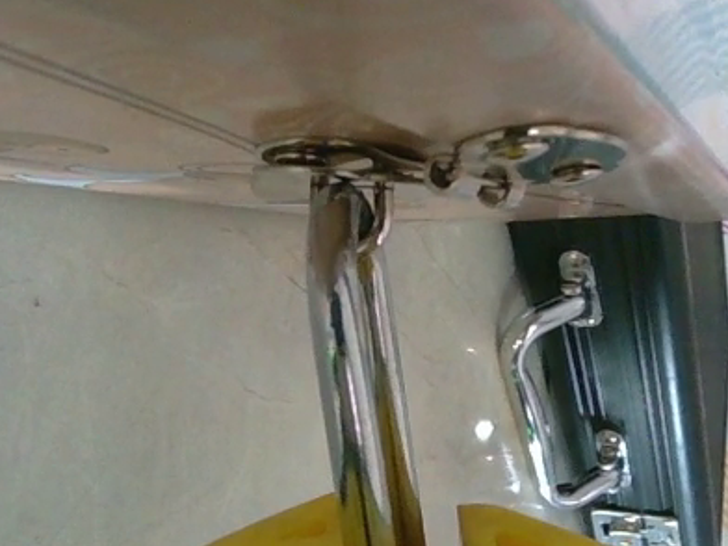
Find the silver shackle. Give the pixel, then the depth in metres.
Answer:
(355, 368), 0.068 metres

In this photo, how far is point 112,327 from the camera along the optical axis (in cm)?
12.3

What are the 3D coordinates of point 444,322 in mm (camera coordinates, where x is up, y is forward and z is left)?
(-16, 237, -27)

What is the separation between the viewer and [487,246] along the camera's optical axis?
0.895ft

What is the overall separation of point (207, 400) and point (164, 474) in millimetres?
16

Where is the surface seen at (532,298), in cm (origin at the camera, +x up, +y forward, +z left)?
(-1.0, 30.0, -7.0)

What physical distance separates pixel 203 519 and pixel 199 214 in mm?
58

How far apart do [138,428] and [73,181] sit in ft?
0.144

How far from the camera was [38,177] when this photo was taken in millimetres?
106

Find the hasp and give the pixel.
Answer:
(442, 158)

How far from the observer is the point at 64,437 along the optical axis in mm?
115

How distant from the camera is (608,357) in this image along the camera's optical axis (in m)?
0.298

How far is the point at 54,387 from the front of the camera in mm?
114

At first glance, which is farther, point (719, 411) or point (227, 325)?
point (719, 411)

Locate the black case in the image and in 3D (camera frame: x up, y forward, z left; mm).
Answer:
(630,368), at (-40, 296, -111)

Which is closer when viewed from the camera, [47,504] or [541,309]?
[47,504]

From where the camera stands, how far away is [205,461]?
141 millimetres

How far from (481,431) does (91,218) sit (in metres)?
0.180

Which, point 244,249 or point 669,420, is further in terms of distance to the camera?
point 669,420

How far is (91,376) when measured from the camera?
12.0 cm
